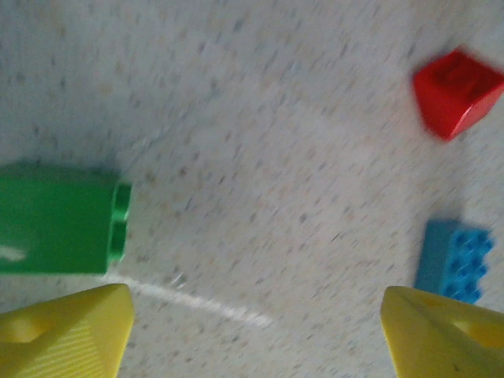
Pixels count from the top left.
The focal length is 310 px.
Q1. If a perception system reported the small blue plastic brick seen at (452, 267)'s side relative to the gripper in the camera view with left and right swapped by a bug, which side would it report, left or right?
A1. Left

Q2. Would shoving the small red plastic studded brick seen at (457, 88) leftward bring it closer to the middle of the picture?
A2. Yes

Q3. If you crop this photo a little at a time from the top edge, which of the small blue plastic brick seen at (452, 267) or the small red plastic studded brick seen at (457, 88) gets cut off first?
A3. The small red plastic studded brick

Q4. Rotating the picture 90 degrees counterclockwise, which would sit farther right, the small blue plastic brick seen at (452, 267) or the small red plastic studded brick seen at (457, 88)?
A4. The small blue plastic brick

